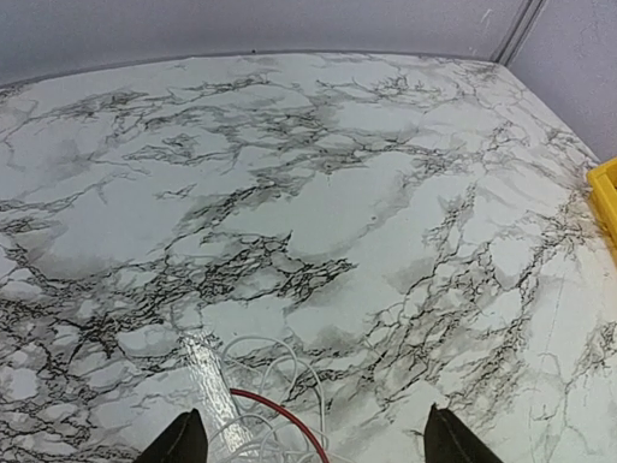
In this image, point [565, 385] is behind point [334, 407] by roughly 4.3 centimeters.
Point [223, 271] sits 28.7 centimeters from the camera.
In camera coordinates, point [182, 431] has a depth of 8.1 centimeters.
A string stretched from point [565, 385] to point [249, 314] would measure 27.4 centimeters.
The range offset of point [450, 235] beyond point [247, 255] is 6.4 centimeters.
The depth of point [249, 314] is 27.1 centimeters.
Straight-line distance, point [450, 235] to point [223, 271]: 21.0 centimeters.
